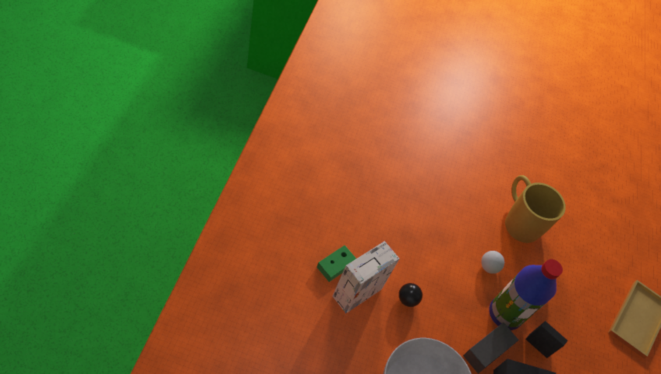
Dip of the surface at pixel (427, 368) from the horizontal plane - 0°
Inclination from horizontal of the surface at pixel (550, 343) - 90°
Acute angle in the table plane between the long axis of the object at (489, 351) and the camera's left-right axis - 37°
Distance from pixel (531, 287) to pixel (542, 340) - 137 mm
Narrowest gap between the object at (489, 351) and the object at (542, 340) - 33 mm
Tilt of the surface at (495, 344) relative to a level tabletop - 0°
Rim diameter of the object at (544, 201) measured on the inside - 77 mm
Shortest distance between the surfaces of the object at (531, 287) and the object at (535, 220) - 128 mm
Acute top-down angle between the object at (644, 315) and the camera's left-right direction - 52°
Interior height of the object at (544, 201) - 89 mm
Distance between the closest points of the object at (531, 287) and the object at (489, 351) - 8 mm
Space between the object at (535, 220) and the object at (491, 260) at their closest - 71 mm
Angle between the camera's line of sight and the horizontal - 55°
